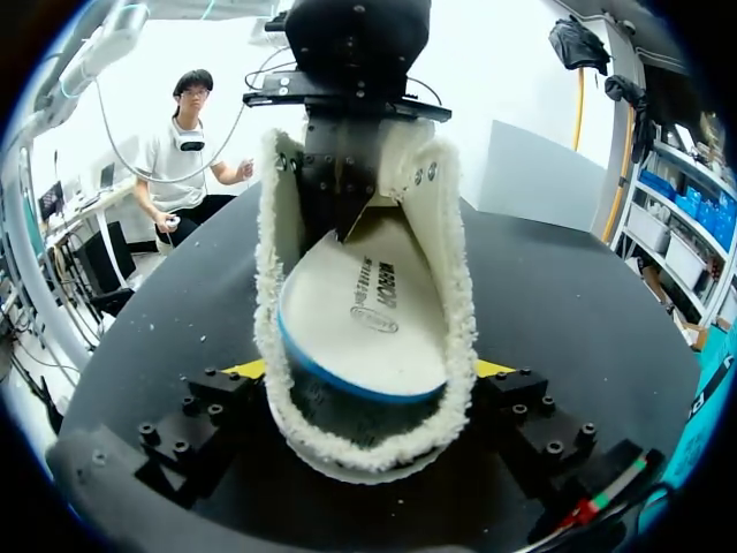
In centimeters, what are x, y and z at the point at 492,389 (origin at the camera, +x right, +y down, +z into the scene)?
(4.3, 4.0, 7.0)

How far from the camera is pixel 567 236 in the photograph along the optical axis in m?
0.293

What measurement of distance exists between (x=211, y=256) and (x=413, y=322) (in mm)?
197

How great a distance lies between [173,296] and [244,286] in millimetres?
66

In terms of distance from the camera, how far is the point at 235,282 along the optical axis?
0.539 ft

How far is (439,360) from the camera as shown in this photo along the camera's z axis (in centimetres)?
8.2

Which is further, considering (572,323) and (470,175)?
(470,175)

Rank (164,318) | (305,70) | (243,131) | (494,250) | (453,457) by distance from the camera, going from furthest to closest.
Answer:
1. (243,131)
2. (494,250)
3. (164,318)
4. (305,70)
5. (453,457)

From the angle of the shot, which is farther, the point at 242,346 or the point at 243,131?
the point at 243,131

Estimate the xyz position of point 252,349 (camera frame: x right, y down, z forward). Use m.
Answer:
(-0.064, 0.041, 0.117)

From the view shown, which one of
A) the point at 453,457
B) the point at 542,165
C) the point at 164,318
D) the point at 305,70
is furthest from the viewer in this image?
the point at 542,165

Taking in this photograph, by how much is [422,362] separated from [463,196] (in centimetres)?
35.8

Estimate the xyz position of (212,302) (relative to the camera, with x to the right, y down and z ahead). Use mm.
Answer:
(-111, 20, 145)

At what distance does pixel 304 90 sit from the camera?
110 millimetres

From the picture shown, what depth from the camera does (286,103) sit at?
0.391 ft

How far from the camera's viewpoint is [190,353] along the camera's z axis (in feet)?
0.355

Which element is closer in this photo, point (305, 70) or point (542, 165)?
point (305, 70)

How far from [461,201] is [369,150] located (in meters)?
0.270

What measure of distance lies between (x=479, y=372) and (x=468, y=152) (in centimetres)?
36.4

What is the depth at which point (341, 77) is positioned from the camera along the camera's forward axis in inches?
4.30

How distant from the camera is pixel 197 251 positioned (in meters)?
0.201

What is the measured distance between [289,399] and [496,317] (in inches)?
5.52

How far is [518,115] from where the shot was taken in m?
1.021
